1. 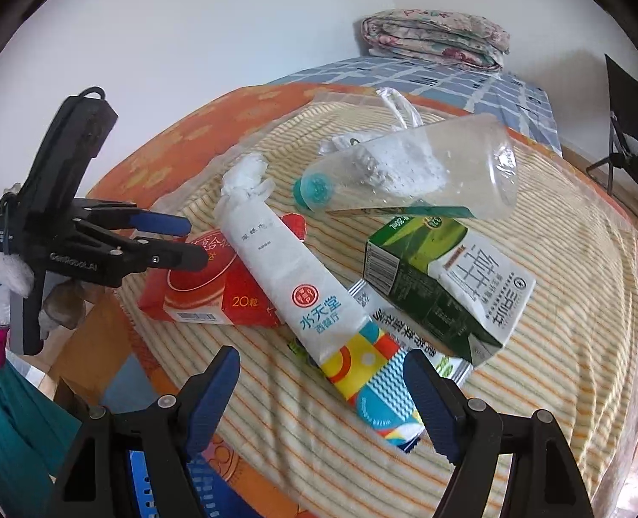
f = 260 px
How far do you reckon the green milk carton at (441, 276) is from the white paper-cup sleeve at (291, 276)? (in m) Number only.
0.086
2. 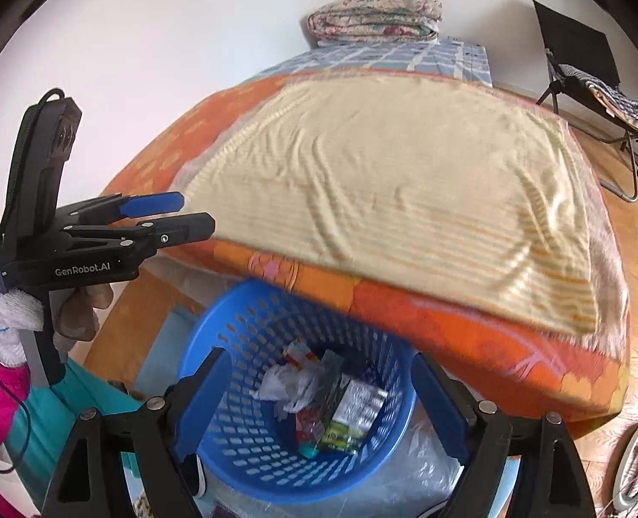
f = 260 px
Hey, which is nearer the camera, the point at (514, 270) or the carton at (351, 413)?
point at (514, 270)
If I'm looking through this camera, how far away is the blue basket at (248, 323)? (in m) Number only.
0.337
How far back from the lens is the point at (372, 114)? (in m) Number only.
0.354
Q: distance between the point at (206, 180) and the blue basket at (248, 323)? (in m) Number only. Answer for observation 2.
0.213
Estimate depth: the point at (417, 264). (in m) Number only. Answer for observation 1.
0.145
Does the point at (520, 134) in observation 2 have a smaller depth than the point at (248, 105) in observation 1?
yep
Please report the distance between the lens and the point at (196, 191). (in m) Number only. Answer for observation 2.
0.339
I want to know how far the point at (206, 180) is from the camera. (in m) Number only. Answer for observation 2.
0.346
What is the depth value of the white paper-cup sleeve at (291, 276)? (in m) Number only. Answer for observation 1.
0.153
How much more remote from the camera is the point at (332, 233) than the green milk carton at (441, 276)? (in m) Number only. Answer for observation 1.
0.088
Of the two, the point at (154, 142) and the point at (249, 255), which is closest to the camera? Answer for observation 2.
point at (249, 255)
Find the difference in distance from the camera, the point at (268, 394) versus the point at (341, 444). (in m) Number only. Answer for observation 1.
0.025
